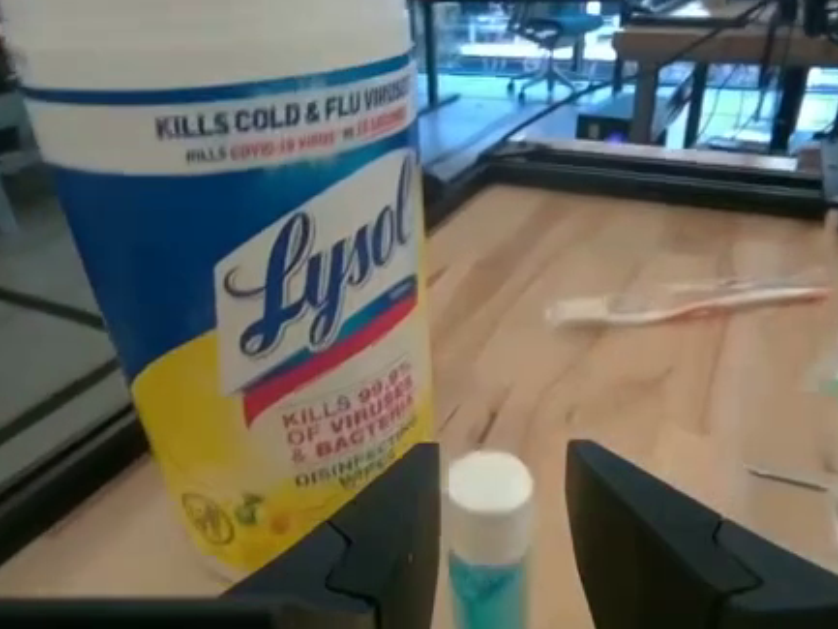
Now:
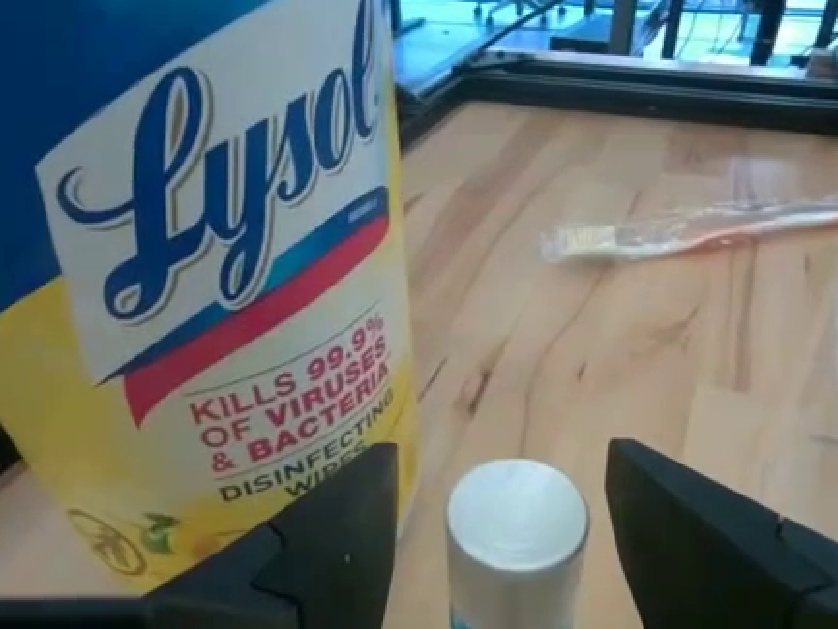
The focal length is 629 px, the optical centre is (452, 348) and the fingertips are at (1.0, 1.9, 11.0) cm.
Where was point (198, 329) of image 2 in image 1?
[293, 364]
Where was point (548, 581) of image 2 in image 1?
[505, 522]
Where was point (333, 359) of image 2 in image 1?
[376, 389]
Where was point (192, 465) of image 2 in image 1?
[279, 457]
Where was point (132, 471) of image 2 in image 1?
[238, 460]
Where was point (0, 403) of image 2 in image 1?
[150, 410]
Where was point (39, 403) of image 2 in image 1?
[181, 410]
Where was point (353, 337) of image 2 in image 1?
[389, 375]
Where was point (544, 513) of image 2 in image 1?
[506, 481]
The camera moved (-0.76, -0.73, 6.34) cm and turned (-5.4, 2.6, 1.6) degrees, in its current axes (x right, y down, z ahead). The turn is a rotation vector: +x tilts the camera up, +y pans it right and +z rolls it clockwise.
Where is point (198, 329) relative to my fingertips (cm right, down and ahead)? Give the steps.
In image 1: (293, 364)
Lens distortion: small
Without the rotation = (293, 364) rotated by (5.4, -2.6, -1.6) degrees = (262, 309)
Parallax in x = 262 - 198 = 64 px
Pixels from centre = 262 - 452 = -190 px
Depth = (focal length * move right - pixels from centre * move ahead) / parallax = (629 * (-0.76) - (-190) * 6.34) / 64 = (-478.04 - (-1204.6)) / 64 = 726.56 / 64 = 11.4 cm
Right of the camera = (x - centre x) * depth / focal length = (198 - 452) * 11.4 / 629 = -4.6 cm
Down from the camera = (y - centre y) * depth / focal length = (329 - 348) * 11.4 / 629 = -0.3 cm
Offset = (right, down, depth) - fingertips = (-4.6, -0.3, 11.4) - (1.0, 1.9, 11.0) = (-5.6, -2.2, 0.4) cm
Would closing now pinch that exact spot? no
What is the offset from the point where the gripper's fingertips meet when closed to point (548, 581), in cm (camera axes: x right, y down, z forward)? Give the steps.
In image 1: (505, 522)
Lens distortion: small
Without the rotation = (505, 522) rotated by (5.4, -2.6, -1.6) degrees = (479, 458)
Parallax in y = 458 - 581 = -123 px
Pixels from centre = 458 - 348 = 110 px
Depth = (focal length * move down - pixels from centre * move ahead) / parallax = (629 * (-0.73) - 110 * 6.34) / (-123) = (-459.17 - 697.4) / (-123) = -1156.57 / (-123) = 9.4 cm
Right of the camera = (x - centre x) * depth / focal length = (548 - 452) * 9.4 / 629 = 1.4 cm
Down from the camera = (y - centre y) * depth / focal length = (581 - 348) * 9.4 / 629 = 3.5 cm
Offset = (right, down, depth) - fingertips = (1.4, 3.5, 9.4) - (1.0, 1.9, 11.0) = (0.4, 1.6, -1.6) cm
Would closing now pinch that exact spot? yes
